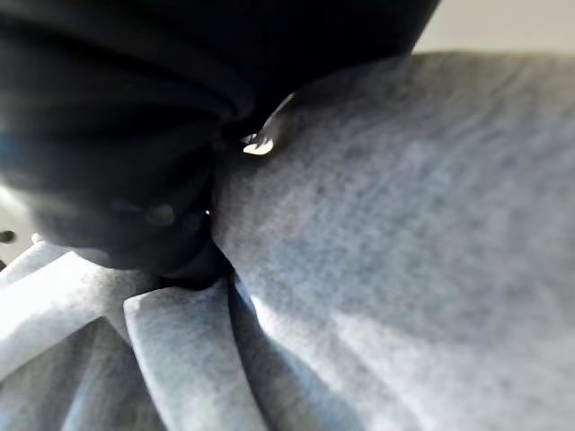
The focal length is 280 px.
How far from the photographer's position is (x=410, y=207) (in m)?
0.053

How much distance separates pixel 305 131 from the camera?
0.219 ft

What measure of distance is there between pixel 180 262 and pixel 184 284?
0.44 inches

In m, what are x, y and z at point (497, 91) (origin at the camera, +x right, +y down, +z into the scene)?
(0.035, -0.021, 0.044)

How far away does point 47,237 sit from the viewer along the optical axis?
0.072m

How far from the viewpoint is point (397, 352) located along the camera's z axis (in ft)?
0.175

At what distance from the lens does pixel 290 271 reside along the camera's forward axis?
0.071 m

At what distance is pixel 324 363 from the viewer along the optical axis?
0.064 m

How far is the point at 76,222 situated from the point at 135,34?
44mm

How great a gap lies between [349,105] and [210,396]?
77 millimetres

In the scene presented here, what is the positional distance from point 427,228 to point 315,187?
2.5 cm

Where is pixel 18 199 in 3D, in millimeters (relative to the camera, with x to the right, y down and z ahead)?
(-55, -6, 61)

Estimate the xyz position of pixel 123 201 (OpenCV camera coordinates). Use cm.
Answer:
(-3.3, -0.6, 6.3)

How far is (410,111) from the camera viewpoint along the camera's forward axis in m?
0.053

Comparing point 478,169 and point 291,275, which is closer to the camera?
point 478,169

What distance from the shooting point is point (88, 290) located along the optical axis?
0.080 metres

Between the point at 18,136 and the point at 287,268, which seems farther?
the point at 287,268

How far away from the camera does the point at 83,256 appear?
3.01 inches

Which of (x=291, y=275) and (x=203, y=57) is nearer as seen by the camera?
(x=203, y=57)

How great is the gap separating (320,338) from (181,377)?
3.7cm
